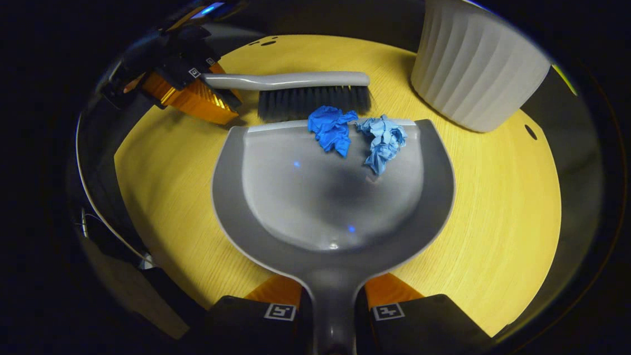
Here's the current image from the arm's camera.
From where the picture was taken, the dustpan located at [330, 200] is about 0.164 metres away.
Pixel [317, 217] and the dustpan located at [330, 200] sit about 0.022 metres from each other.
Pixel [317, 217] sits 0.159 metres from the camera.
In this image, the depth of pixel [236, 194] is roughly 0.161 metres.
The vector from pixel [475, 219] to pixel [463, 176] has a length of 0.063 metres.
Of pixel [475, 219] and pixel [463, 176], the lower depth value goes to pixel [475, 219].
